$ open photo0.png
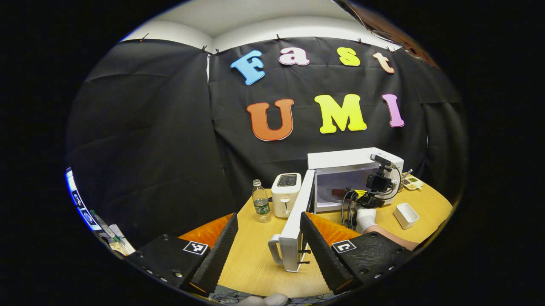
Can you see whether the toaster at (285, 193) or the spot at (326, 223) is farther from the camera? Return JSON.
{"result": "toaster at (285, 193)"}
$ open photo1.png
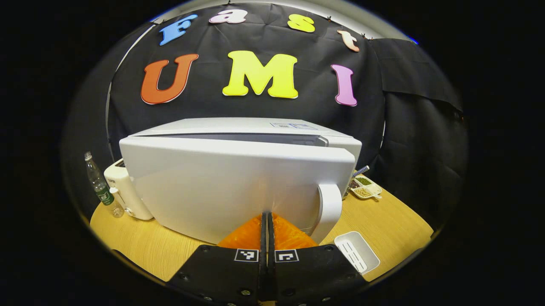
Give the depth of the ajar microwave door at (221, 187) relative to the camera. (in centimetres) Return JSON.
{"result_cm": 12.6}
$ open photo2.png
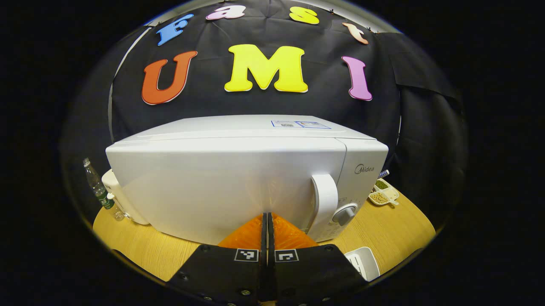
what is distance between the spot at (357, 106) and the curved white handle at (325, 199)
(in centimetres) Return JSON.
{"result_cm": 65.5}
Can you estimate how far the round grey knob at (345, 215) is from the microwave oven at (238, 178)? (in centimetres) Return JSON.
{"result_cm": 14.5}
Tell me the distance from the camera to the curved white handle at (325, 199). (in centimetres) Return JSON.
{"result_cm": 10.5}
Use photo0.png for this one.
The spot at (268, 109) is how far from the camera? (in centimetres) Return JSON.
{"result_cm": 81.8}
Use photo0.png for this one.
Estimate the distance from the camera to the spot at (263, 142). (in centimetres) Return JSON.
{"result_cm": 84.7}
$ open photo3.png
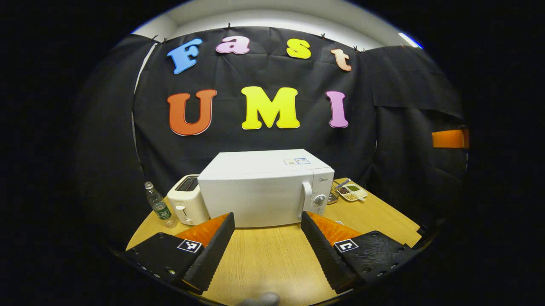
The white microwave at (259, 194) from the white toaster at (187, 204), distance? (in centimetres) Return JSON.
{"result_cm": 24.2}
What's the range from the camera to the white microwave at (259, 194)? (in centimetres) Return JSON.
{"result_cm": 35.2}
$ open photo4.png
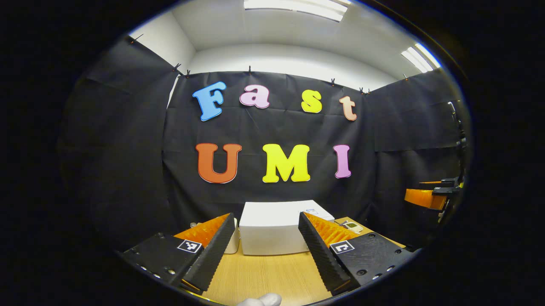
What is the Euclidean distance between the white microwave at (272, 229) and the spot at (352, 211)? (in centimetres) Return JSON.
{"result_cm": 88.1}
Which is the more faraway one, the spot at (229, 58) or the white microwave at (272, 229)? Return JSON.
{"result": "spot at (229, 58)"}
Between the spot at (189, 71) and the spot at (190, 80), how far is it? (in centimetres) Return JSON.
{"result_cm": 16.5}
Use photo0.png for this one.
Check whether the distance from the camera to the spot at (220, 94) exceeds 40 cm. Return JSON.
{"result": true}
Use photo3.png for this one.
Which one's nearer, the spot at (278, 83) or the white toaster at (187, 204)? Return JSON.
{"result": "white toaster at (187, 204)"}
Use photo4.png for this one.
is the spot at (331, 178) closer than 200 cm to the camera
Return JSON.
{"result": true}
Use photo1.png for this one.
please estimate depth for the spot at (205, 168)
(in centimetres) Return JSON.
{"result_cm": 11.7}
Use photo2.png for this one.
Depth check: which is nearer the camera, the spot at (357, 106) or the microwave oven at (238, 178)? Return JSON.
{"result": "microwave oven at (238, 178)"}
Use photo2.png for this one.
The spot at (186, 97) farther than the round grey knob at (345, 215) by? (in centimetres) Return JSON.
{"result_cm": 28.9}
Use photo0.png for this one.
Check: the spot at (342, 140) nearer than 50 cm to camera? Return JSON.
{"result": false}
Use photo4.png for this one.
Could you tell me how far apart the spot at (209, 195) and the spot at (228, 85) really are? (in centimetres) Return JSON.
{"result_cm": 91.0}
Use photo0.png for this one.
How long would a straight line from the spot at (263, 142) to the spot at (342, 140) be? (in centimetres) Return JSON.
{"result_cm": 51.6}
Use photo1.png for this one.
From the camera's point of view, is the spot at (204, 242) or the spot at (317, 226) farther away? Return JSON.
{"result": "spot at (204, 242)"}
